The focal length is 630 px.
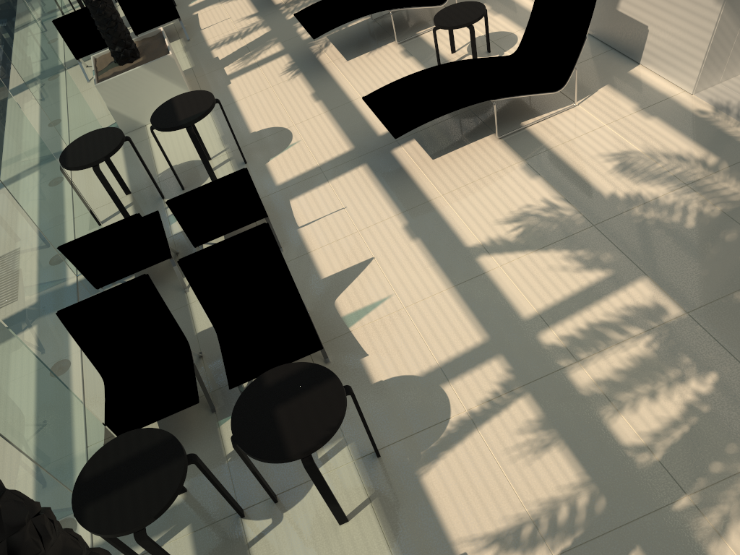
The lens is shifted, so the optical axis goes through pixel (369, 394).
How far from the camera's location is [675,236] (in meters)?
4.71

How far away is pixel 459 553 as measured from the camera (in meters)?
3.62

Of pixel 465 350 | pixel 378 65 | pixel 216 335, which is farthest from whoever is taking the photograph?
pixel 378 65

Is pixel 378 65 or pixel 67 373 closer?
pixel 67 373

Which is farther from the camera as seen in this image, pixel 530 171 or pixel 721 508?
pixel 530 171

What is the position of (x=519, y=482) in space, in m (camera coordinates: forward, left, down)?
(3.80, -0.90, 0.53)

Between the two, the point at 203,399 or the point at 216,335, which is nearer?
the point at 203,399

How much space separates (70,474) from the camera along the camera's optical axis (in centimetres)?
418

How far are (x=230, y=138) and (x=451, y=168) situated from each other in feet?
9.42

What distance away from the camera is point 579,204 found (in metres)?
5.18

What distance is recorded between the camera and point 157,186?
22.0ft

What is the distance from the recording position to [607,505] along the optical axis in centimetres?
358

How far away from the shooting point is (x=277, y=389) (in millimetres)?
3669

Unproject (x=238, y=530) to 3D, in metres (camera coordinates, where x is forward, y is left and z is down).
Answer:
(4.06, 0.85, 0.87)

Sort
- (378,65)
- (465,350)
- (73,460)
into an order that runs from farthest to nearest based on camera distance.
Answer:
1. (378,65)
2. (465,350)
3. (73,460)

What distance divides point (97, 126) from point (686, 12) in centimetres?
672

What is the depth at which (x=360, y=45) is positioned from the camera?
7951 millimetres

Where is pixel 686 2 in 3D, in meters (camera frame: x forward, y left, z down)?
(5.49, -2.76, -3.42)

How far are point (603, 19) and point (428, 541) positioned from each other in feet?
19.3

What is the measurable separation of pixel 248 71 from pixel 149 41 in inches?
50.6

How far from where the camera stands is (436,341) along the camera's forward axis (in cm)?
464

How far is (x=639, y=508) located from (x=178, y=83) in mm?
7301

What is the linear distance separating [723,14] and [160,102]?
617cm
